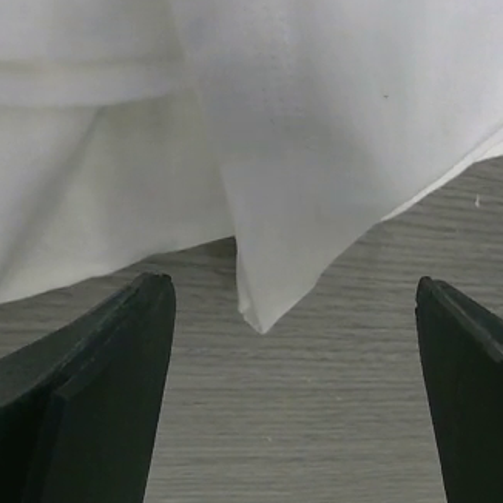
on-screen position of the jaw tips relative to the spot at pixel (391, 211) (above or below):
below
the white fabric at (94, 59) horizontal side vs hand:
left
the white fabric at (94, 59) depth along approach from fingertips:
3cm
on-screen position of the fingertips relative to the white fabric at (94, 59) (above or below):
below
